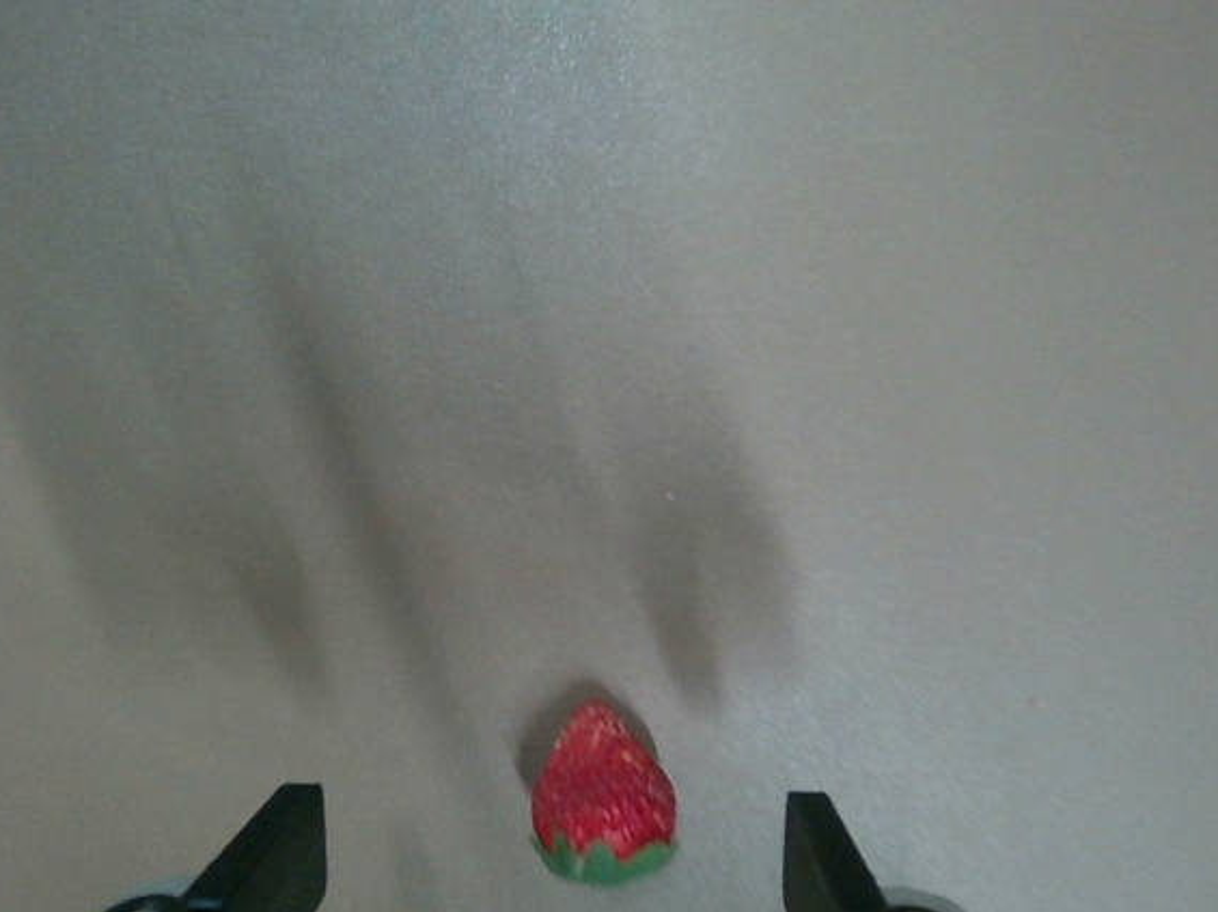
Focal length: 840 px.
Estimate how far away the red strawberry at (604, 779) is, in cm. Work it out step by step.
True size ≈ 3.8 cm
Edges: (604, 701), (604, 882)
Apparent size = 882 - 701 = 181 px
Depth = focal length * true size / apparent size = 840 * 3.8 / 181 = 17.6 cm
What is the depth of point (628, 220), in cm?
17.7
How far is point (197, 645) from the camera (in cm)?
18.8
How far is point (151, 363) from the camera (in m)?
0.181
